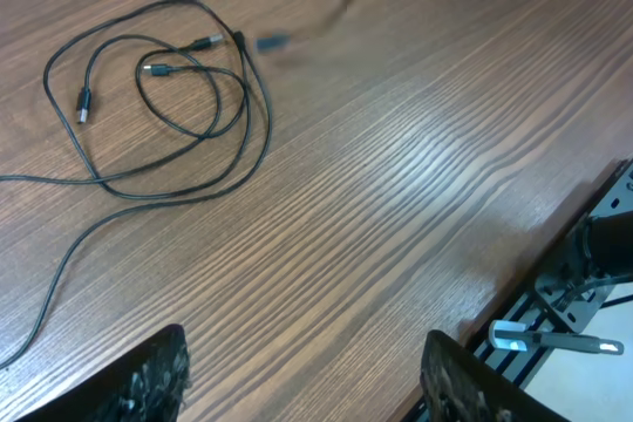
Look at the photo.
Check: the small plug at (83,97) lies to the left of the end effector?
yes

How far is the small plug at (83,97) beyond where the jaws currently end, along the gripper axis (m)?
Looks like 0.288 m.

